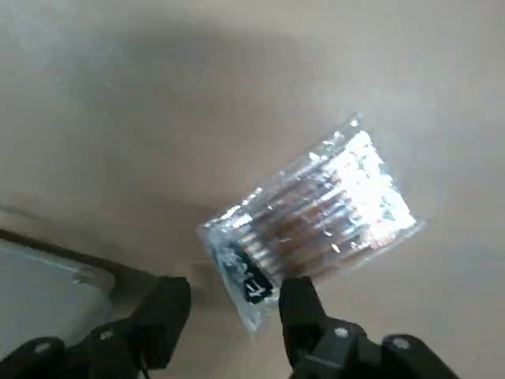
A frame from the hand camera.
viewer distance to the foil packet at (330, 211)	168 mm
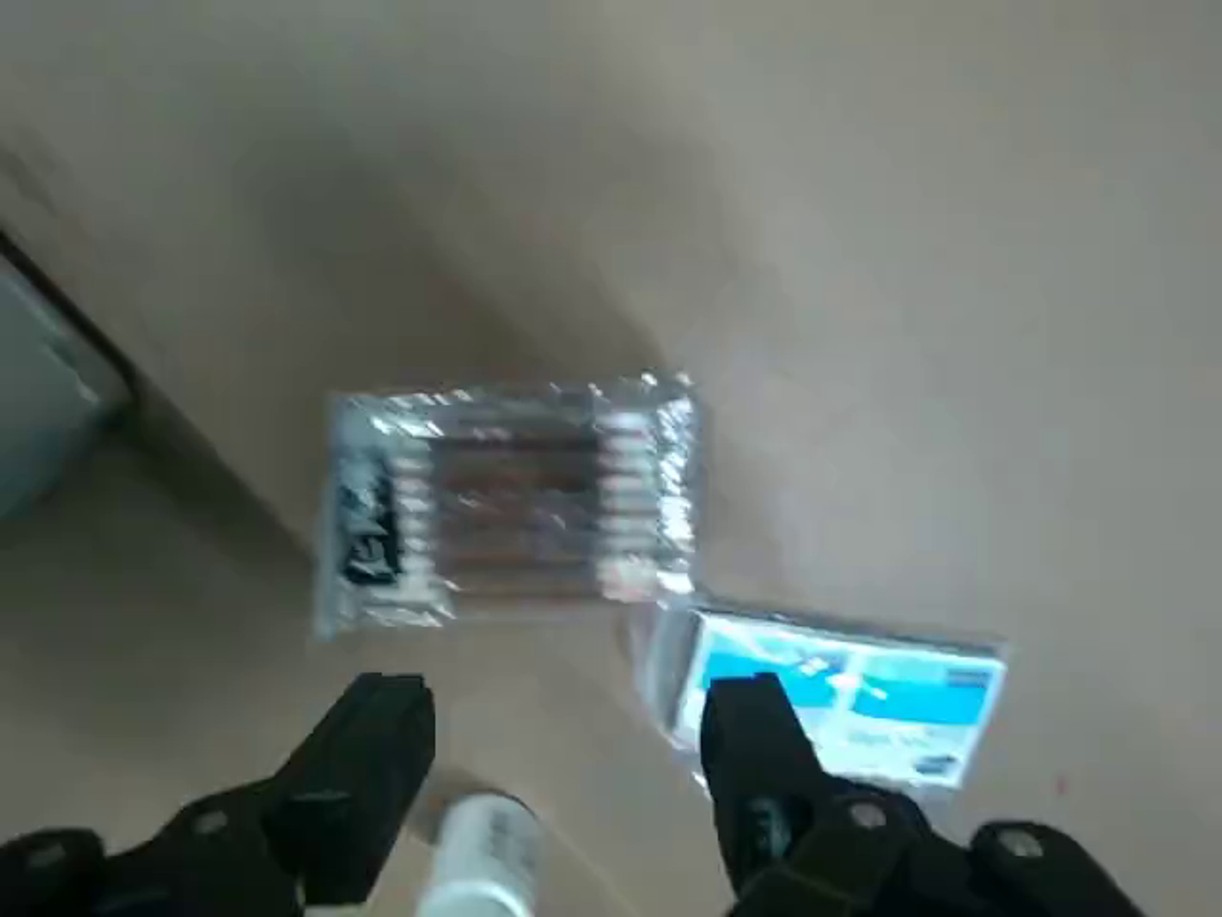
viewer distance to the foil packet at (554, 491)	219 mm
